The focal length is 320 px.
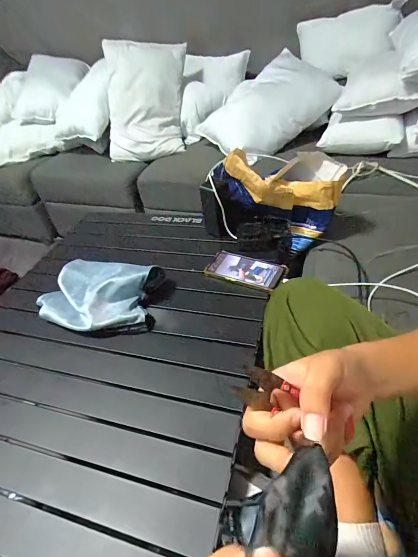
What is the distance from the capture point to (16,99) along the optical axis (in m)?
1.53

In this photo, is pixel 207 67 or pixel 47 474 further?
pixel 207 67

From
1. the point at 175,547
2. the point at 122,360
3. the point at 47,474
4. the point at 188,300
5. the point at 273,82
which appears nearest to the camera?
the point at 175,547

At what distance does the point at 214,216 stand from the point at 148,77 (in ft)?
2.84

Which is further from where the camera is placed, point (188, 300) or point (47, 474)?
point (188, 300)

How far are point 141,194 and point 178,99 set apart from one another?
1.439ft

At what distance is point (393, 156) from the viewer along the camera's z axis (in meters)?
1.08

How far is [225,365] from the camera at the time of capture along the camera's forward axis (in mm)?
532

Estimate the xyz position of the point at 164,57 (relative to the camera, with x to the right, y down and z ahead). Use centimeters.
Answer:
(-17.8, -88.9, 129.7)

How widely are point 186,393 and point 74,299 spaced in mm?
305

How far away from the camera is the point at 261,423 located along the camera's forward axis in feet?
0.70

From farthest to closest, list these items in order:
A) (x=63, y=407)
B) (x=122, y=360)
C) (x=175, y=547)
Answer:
(x=122, y=360), (x=63, y=407), (x=175, y=547)

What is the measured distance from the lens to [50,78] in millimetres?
1543

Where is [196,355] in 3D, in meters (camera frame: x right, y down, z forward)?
(-0.021, 0.132, 0.552)

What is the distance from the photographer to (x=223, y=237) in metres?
0.83

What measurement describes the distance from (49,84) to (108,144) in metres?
0.46

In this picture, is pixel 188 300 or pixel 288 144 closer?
pixel 188 300

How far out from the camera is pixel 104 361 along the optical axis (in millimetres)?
570

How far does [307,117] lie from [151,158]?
2.350ft

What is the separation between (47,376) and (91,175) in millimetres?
1060

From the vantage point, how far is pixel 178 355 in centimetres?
55.5

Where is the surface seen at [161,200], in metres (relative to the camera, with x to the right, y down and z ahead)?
(-0.196, -0.320, 1.322)

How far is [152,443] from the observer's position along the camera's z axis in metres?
0.45
